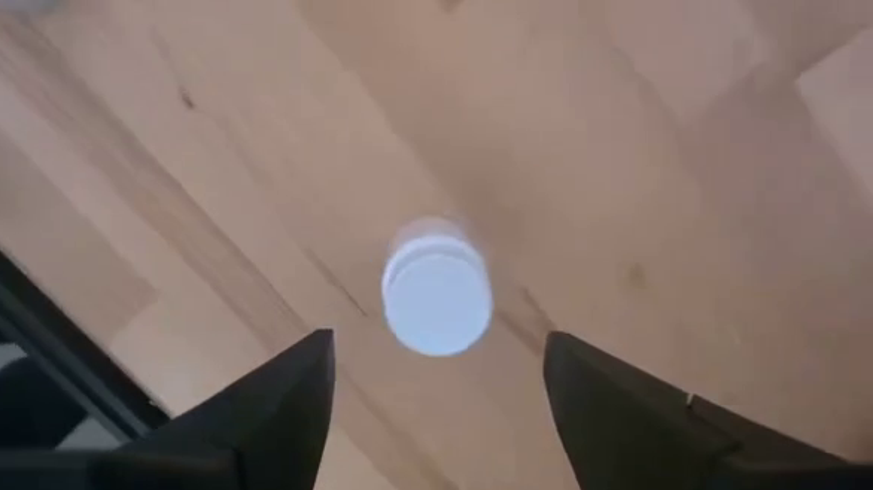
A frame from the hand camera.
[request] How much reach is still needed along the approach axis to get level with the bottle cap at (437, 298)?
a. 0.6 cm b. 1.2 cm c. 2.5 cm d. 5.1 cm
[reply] d. 5.1 cm
